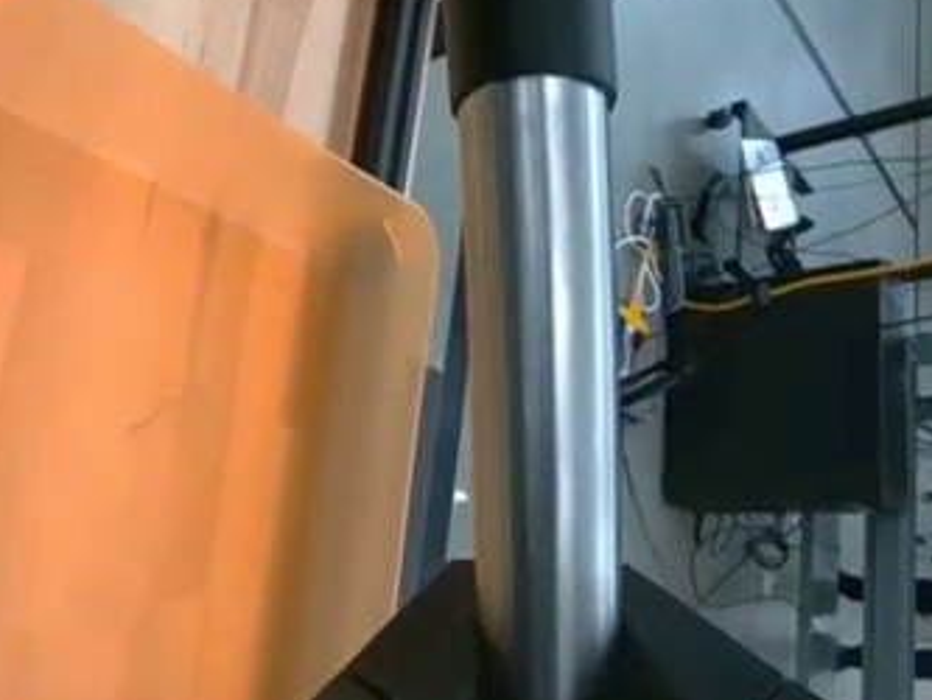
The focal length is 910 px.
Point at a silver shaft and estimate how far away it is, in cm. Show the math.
Position in the image: (538, 116)
Opposite edges: (474, 511), (616, 507)
Apparent size = sqrt((616 - 474)^2 + (511 - 507)^2) = 142 px
Real size ≈ 1.3 cm
Distance = focal length * real size / apparent size = 910 * 1.3 / 142 = 8.3 cm
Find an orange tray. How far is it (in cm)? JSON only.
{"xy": [96, 519], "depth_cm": 32.2}
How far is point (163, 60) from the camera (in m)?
0.28
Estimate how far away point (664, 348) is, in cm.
247.9
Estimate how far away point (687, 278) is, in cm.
262.0
